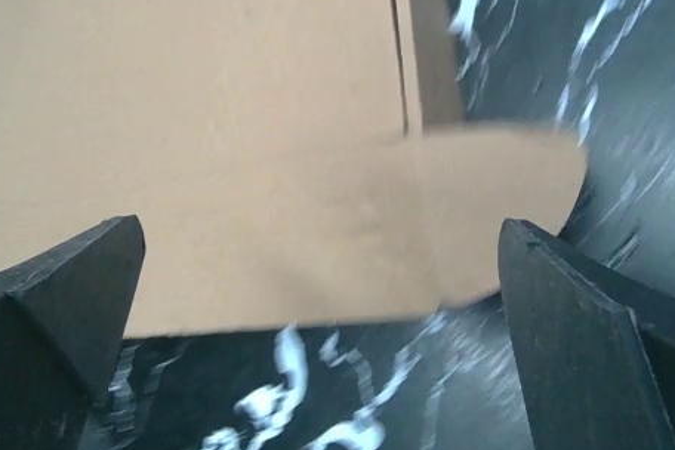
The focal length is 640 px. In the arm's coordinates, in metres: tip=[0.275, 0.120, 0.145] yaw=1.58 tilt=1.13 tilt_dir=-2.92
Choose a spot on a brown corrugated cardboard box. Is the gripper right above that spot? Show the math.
Brown corrugated cardboard box: at (193, 42)
Spot straight below the gripper: (406, 248)
Offset right in the image ≈ -0.086 m
Offset up in the image ≈ 0.085 m
Image right, in the arm's axes = (cos(yaw), sin(yaw)) = (cos(1.58), sin(1.58)) = (-0.009, 1.000)
Image up, in the arm's axes = (-sin(yaw), cos(yaw)) = (-1.000, -0.009)
Move = offset right × image right + offset up × image up = -0.086 × (-0.009, 1.000) + 0.085 × (-1.000, -0.009) = (-0.084, -0.087) m
Target = tip + move = (0.275, 0.120) + (-0.084, -0.087) = (0.191, 0.033) m
Length of the move = √((-0.084)² + (-0.087)²) = 0.121 m
Lined up (within 0.02 m)? 0.121 ≥ 0.02, so no
